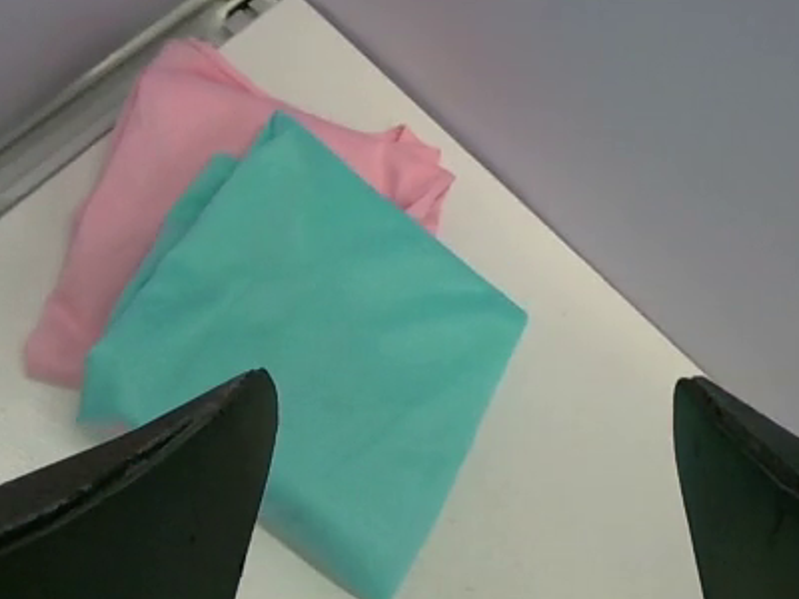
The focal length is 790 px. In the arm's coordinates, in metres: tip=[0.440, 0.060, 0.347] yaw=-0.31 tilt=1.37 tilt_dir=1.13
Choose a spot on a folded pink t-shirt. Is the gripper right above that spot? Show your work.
Folded pink t-shirt: pixel (170, 150)
Going straight down, the gripper lands at: (160, 560)
Error right in the image: about -0.042 m
Error up in the image: about 0.220 m
Image right, in the arm's axes = (cos(yaw), sin(yaw)) = (cos(-0.31), sin(-0.31)) = (0.952, -0.305)
Image up, in the arm's axes = (-sin(yaw), cos(yaw)) = (0.305, 0.952)
Move = error right * image right + error up * image up = -0.042 * (0.952, -0.305) + 0.220 * (0.305, 0.952) = (0.027, 0.222) m
Target = tip + move = (0.440, 0.060) + (0.027, 0.222) = (0.467, 0.282) m
Distance to move = sqrt(0.027^2 + 0.222^2) = 0.224 m
Lined up (within 0.02 m)? 0.224 >= 0.02, so no
